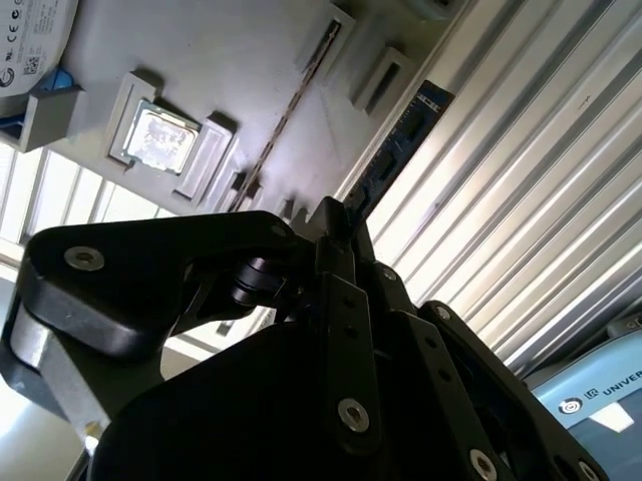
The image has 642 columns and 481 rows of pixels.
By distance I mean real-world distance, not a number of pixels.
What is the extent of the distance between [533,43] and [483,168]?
0.07 metres

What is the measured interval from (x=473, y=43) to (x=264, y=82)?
0.12 meters

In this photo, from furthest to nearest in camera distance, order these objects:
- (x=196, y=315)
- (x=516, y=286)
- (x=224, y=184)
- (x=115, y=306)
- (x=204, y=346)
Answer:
1. (x=204, y=346)
2. (x=516, y=286)
3. (x=224, y=184)
4. (x=196, y=315)
5. (x=115, y=306)

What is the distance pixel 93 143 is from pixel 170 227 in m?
0.19

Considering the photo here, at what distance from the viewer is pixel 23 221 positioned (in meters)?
0.28

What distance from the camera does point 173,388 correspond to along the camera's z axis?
63mm

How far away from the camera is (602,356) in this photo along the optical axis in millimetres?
279

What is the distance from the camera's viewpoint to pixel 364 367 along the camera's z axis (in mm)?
74

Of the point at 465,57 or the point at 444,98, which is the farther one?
the point at 465,57

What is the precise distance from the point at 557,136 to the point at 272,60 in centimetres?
17.7

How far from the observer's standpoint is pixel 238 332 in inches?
12.71

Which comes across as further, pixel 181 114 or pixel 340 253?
pixel 181 114

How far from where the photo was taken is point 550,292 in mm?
296

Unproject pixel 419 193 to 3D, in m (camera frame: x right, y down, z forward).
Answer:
(0.066, -0.030, 0.261)

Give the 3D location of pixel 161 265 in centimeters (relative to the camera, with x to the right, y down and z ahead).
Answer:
(-3.2, 0.5, 8.0)

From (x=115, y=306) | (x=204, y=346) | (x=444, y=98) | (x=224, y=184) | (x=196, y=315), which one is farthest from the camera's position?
(x=204, y=346)

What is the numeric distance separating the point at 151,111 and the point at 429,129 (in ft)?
0.56

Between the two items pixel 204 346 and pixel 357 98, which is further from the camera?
pixel 204 346

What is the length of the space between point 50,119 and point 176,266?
18.9cm

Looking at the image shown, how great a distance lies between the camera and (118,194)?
0.868 ft

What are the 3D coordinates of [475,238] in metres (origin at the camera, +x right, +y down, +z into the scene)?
(0.109, 0.000, 0.276)

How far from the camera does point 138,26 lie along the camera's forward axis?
0.21 meters

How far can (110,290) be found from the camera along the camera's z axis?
7.0 centimetres
